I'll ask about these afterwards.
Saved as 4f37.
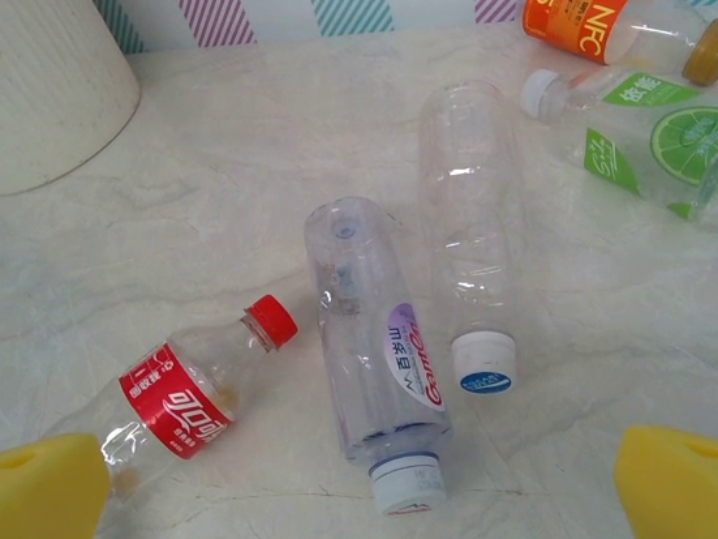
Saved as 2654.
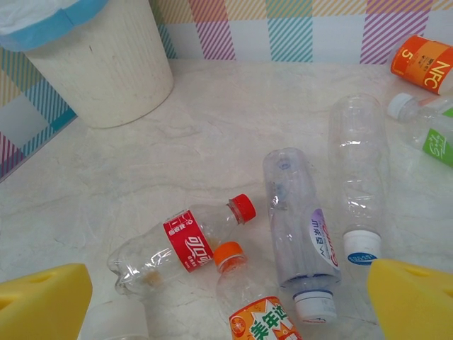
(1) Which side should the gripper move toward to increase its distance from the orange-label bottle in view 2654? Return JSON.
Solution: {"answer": "left"}
